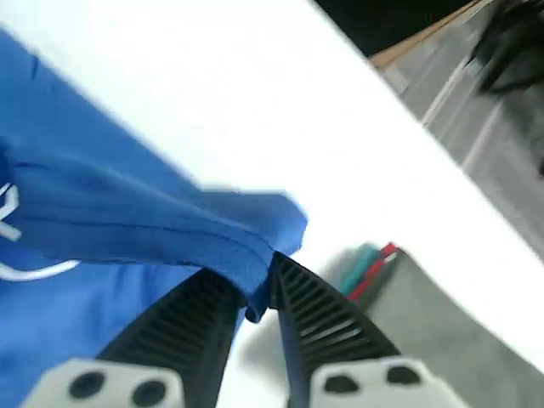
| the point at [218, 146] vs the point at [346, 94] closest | the point at [218, 146] |
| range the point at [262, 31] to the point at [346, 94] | 3.4 in |
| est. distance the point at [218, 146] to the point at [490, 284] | 10.9 in |
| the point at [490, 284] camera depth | 14.1 in |
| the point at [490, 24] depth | 66.2 in |
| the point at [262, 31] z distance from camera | 12.0 in |
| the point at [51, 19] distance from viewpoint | 9.6 in |
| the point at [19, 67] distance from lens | 8.6 in |
